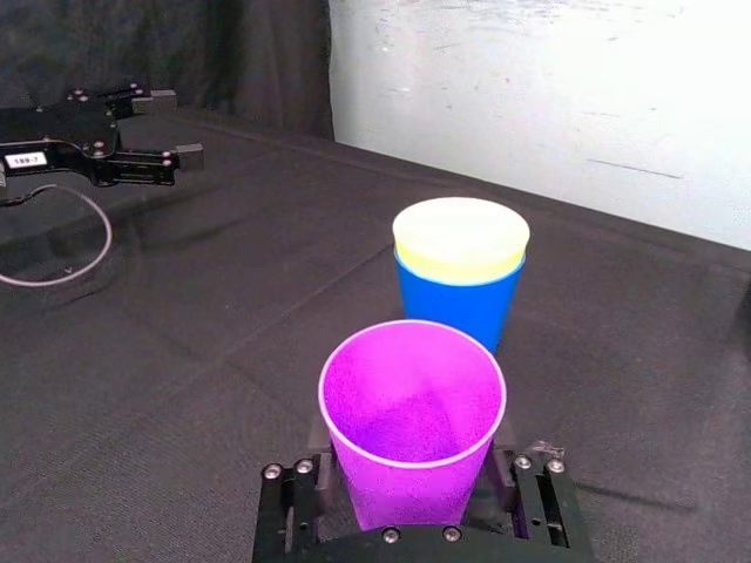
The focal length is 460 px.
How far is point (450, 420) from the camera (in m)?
0.187
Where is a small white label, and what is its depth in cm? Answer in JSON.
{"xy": [29, 158], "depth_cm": 30.3}
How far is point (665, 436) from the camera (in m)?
0.228
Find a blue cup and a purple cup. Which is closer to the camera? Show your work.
Blue cup: pixel (475, 310), depth ≈ 20.8 cm
Purple cup: pixel (413, 392), depth ≈ 18.8 cm
Comparison: 18.8 < 20.8
Closer: purple cup
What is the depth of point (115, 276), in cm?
36.2
